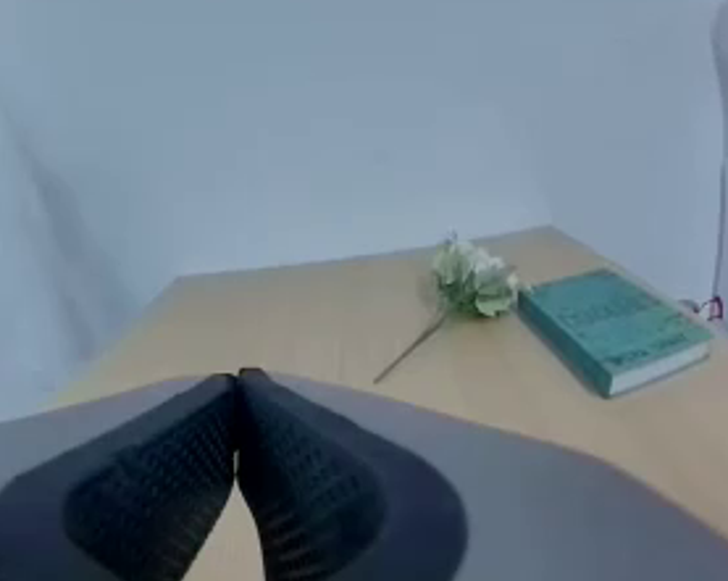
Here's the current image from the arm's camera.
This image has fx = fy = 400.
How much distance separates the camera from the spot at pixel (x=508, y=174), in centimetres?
Roughly 106.3 centimetres from the viewpoint.

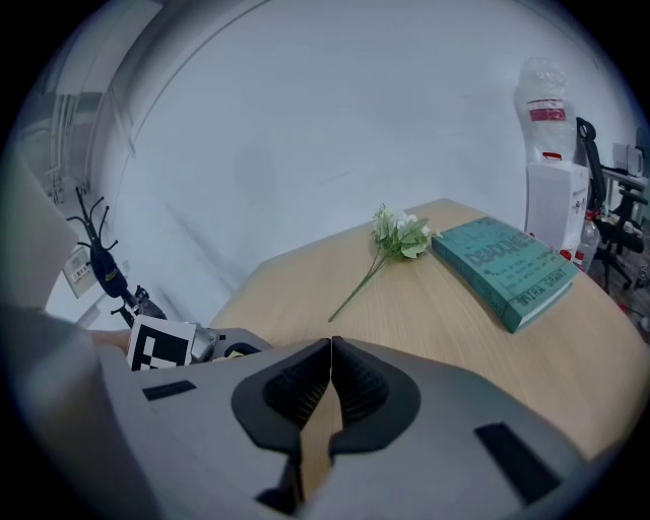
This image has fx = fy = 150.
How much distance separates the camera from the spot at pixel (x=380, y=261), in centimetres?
Roughly 38.9 centimetres from the viewpoint.

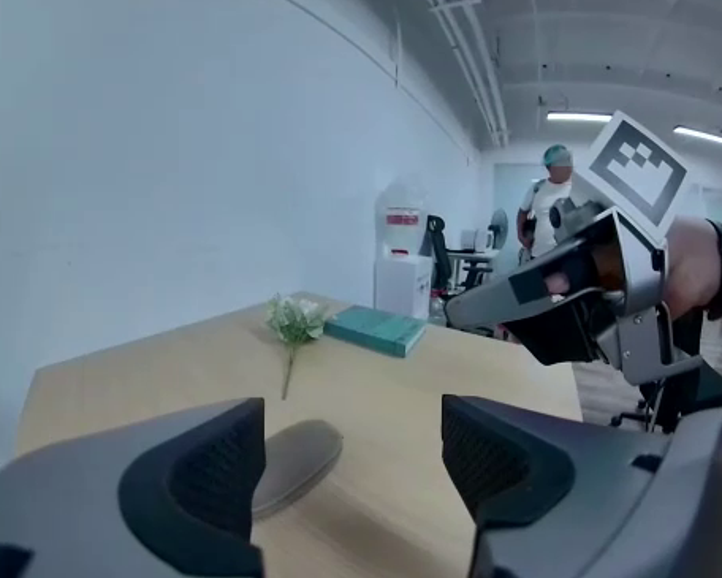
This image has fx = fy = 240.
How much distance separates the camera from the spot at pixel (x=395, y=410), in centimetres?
Roughly 41.7 centimetres from the viewpoint.

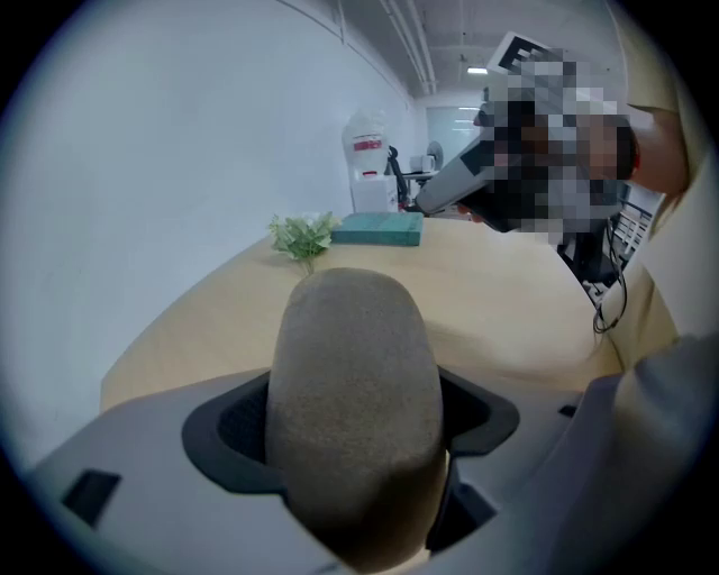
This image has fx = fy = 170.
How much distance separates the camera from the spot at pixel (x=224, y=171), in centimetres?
Roughly 46.2 centimetres from the viewpoint.

